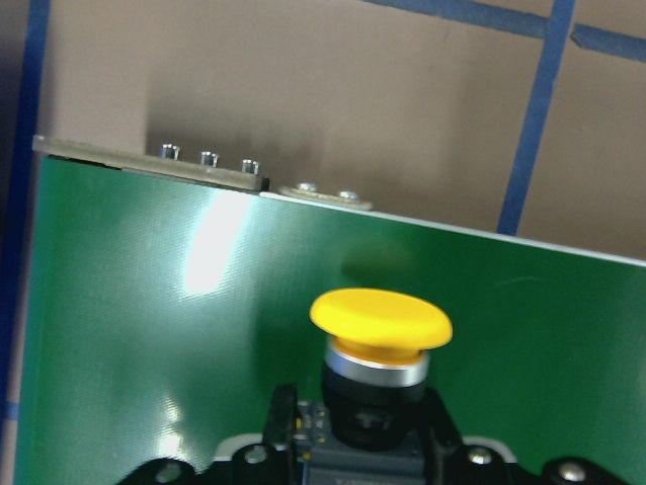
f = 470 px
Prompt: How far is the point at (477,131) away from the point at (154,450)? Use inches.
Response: Approximately 7.7 in.

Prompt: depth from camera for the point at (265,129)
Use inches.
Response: Approximately 8.9 in.

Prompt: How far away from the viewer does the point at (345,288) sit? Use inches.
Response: Approximately 6.6 in.

